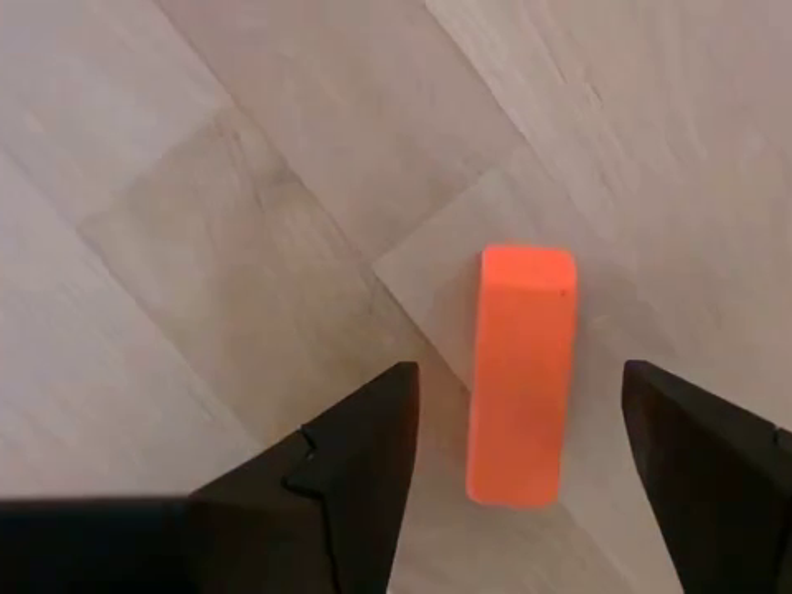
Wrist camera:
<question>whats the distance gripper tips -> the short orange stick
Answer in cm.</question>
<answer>0.8 centimetres.</answer>
